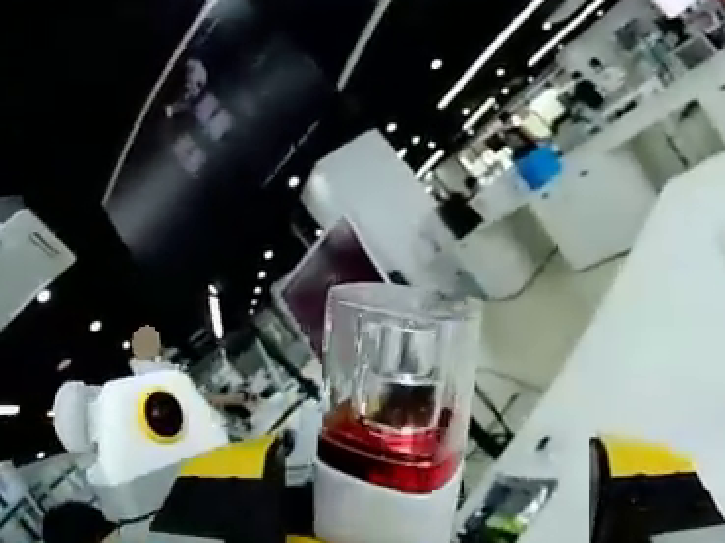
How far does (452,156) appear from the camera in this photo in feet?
17.339

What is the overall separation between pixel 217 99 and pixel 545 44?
581.4 cm

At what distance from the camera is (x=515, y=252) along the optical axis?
12.202ft

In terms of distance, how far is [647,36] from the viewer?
3.884 meters

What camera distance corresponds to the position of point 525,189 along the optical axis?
124.44 inches

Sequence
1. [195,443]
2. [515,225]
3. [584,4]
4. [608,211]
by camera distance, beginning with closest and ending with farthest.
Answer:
1. [195,443]
2. [608,211]
3. [515,225]
4. [584,4]

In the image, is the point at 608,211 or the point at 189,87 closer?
the point at 189,87

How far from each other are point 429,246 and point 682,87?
3.072 meters

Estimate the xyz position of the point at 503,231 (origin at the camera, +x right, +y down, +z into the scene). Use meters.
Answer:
(1.313, -0.379, 3.718)

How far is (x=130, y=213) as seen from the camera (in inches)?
32.36

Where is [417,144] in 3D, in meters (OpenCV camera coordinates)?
(0.714, -1.721, 5.433)

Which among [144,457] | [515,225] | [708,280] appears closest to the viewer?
[144,457]

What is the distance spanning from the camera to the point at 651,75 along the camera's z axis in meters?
4.001

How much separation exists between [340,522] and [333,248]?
63.5 centimetres

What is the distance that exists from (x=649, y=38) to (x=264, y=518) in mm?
6097

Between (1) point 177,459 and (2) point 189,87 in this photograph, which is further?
(2) point 189,87

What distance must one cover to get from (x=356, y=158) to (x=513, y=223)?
7.116 feet

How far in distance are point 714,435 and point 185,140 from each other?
0.871 m

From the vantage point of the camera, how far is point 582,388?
51.7 centimetres

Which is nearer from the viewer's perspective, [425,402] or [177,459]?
[425,402]

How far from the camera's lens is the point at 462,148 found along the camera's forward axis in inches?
206.41

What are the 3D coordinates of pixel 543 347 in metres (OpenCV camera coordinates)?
(1.142, 0.495, 2.454)

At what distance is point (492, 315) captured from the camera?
3.795m
